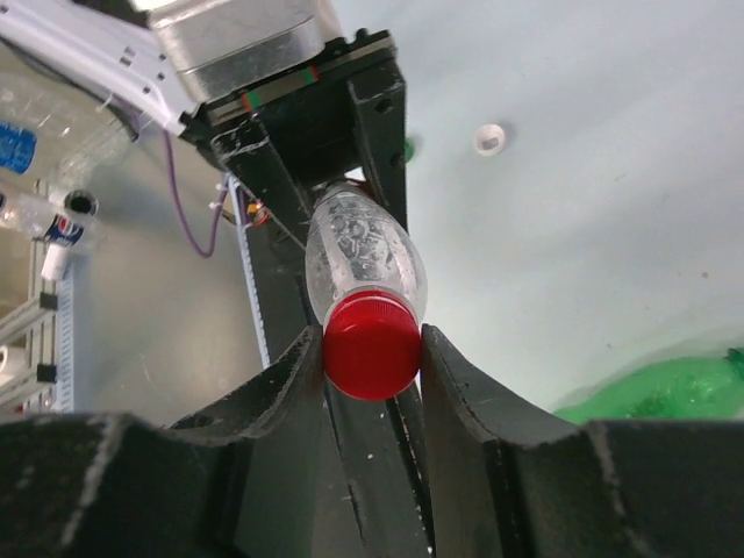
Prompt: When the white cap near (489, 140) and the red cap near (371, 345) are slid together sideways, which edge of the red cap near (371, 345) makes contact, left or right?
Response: right

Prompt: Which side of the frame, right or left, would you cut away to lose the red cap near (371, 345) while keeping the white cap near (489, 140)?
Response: left

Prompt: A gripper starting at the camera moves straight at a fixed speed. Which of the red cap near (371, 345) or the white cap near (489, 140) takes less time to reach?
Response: the red cap

